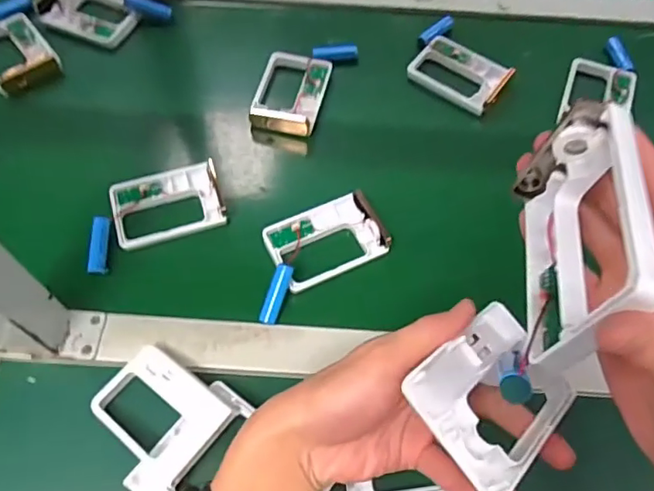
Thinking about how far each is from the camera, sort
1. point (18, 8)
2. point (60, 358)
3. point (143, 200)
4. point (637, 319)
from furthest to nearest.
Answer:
1. point (18, 8)
2. point (143, 200)
3. point (60, 358)
4. point (637, 319)

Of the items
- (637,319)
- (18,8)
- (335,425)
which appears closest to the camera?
(637,319)

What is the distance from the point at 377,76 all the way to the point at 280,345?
1.079 feet

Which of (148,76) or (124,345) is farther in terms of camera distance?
(148,76)

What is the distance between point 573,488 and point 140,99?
1.831 feet

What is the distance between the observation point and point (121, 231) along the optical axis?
1.592 ft

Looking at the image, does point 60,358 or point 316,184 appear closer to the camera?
point 60,358

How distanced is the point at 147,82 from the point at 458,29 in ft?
1.209

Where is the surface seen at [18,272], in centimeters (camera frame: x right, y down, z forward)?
(-21.0, 1.9, 37.2)

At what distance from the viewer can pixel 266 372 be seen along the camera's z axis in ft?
1.433

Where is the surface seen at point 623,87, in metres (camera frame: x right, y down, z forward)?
(0.321, -0.171, 0.589)

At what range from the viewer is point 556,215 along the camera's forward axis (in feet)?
0.786

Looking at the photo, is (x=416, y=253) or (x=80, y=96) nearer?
(x=416, y=253)

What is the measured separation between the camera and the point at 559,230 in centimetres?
23.3

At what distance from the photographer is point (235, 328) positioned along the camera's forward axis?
0.444m

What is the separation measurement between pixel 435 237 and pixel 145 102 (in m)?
0.351

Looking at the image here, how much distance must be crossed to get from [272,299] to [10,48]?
429 mm

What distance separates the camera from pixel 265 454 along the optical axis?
28.2 centimetres

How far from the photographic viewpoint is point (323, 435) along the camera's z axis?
10.67 inches

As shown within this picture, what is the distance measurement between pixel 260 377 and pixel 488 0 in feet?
1.757

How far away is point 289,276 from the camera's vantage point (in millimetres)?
451

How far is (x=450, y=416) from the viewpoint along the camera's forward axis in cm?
24.9

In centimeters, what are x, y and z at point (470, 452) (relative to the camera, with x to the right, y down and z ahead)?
(6.6, 9.5, 25.0)
